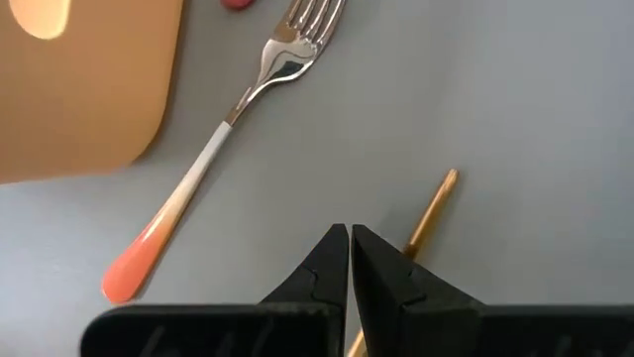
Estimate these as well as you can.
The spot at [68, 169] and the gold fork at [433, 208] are 124 mm apart.
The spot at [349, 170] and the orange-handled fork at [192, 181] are 64 mm apart.
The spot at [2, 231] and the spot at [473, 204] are 220 mm apart.
